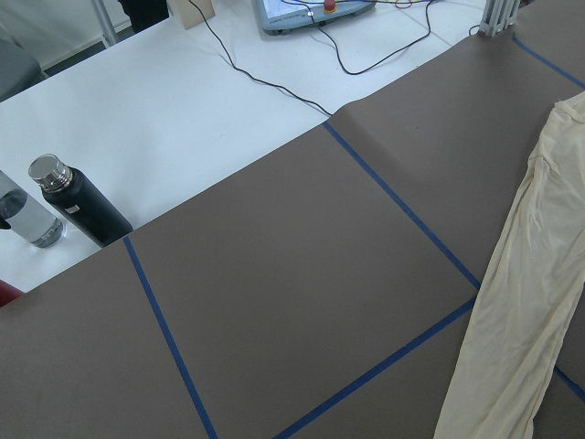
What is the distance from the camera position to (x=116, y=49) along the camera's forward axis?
115.6cm

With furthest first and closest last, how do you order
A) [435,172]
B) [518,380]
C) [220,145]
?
[220,145], [435,172], [518,380]

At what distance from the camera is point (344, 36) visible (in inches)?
41.38

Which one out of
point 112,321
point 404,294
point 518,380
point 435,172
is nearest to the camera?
point 518,380

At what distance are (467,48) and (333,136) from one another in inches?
12.81

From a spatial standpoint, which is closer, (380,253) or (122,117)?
(380,253)

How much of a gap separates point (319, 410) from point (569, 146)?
1.812 feet

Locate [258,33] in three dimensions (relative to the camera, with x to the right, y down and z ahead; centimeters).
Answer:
(-9.0, -49.0, 110.4)

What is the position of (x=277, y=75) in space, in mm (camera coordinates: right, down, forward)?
(-37, -349, 1012)

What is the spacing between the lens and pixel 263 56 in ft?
3.46

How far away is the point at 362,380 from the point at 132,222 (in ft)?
1.80

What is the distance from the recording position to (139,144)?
961mm

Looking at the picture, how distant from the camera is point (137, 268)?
26.71 inches

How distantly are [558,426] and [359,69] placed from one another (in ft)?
2.58

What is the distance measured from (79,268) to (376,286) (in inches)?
18.70

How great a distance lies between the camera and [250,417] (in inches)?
21.30

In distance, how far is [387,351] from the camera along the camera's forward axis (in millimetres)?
557

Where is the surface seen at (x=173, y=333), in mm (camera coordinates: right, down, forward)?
(-173, 161, 614)

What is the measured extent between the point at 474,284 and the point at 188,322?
407 mm

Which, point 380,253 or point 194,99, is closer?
point 380,253

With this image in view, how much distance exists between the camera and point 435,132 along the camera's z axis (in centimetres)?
72.6

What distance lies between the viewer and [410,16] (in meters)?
1.05

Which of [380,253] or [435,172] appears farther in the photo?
[435,172]
